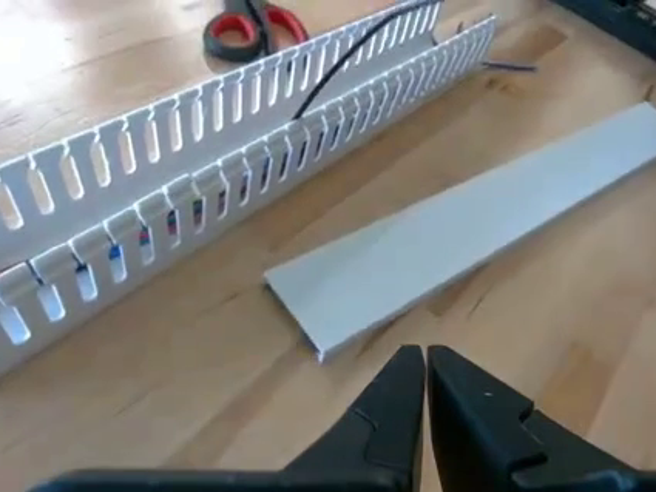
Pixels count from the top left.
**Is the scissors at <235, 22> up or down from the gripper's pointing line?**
Up.

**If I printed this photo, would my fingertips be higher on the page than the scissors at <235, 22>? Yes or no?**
No.

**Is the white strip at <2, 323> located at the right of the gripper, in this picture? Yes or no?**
No.

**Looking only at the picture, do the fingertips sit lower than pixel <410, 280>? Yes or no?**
Yes.

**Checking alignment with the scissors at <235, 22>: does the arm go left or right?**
Left.

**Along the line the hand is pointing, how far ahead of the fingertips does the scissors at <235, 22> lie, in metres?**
0.304 m.

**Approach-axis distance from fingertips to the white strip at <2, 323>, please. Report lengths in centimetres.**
7.2 cm.

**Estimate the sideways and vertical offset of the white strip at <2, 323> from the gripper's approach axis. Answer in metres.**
Left by 0.149 m, down by 0.022 m.

